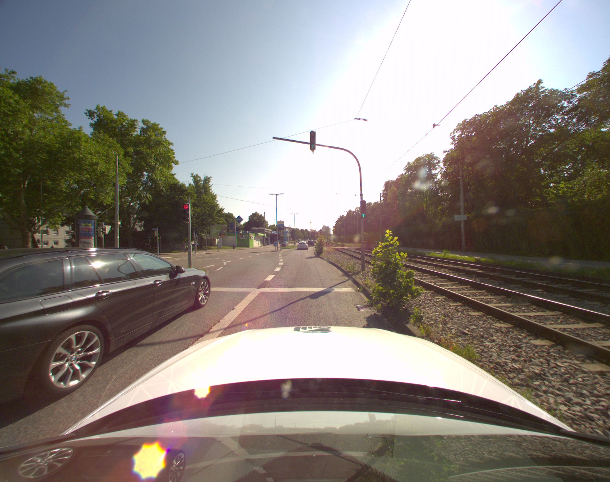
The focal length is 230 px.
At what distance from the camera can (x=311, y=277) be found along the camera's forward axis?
9539 millimetres

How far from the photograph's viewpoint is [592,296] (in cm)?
537

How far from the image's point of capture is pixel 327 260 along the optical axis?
16.5 metres

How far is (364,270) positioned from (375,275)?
5.78 metres

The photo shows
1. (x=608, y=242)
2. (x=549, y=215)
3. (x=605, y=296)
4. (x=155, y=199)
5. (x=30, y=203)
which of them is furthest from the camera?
(x=155, y=199)

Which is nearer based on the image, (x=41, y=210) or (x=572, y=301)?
(x=572, y=301)

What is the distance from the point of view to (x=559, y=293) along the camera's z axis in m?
6.06

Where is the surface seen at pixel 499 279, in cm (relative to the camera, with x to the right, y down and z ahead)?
(670, 140, 805)

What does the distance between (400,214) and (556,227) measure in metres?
25.0

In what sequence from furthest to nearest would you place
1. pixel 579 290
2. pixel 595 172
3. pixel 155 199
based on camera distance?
pixel 155 199, pixel 595 172, pixel 579 290

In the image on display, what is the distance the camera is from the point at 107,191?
90.8 feet

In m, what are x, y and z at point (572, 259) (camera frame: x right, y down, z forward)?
(13.97, 1.03, 12.11)

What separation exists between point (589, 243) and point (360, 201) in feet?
40.2

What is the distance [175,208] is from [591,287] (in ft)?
172

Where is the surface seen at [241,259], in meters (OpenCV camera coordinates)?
(-5.91, 1.70, 19.91)

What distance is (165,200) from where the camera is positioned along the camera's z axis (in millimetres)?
44574

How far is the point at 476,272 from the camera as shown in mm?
9200

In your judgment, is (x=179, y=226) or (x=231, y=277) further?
(x=179, y=226)

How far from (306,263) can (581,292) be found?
38.4ft

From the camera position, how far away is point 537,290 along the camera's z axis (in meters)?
6.44

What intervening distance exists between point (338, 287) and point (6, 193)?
34.1 metres

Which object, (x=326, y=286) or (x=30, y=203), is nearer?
(x=326, y=286)

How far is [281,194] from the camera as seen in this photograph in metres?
34.9
